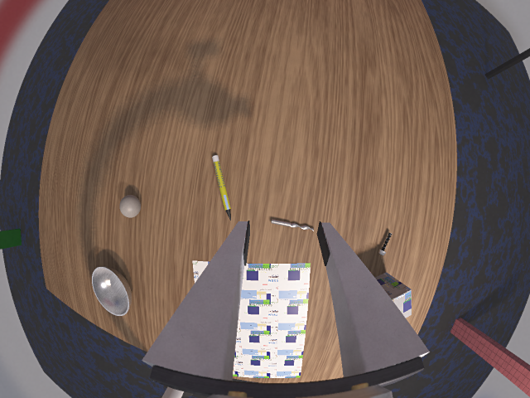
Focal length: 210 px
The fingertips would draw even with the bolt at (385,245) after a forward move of 14 cm.
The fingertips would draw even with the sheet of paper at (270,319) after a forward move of 7 cm.
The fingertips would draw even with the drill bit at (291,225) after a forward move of 16 cm.
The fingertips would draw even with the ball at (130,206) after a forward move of 15 cm.
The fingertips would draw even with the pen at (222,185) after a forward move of 19 cm.
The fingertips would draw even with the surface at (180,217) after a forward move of 17 cm.
